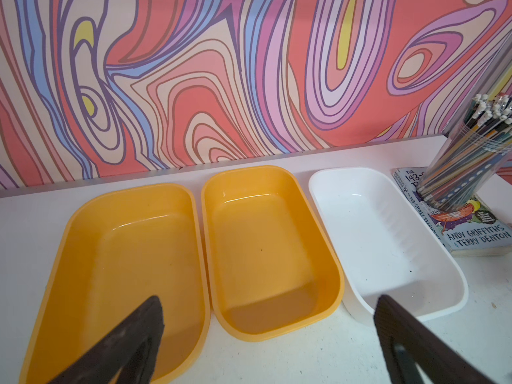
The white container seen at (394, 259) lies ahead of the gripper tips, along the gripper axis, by 21.4 centimeters.
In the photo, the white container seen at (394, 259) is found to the right of the gripper.
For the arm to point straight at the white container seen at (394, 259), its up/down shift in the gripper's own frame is 18.3 centimeters down.
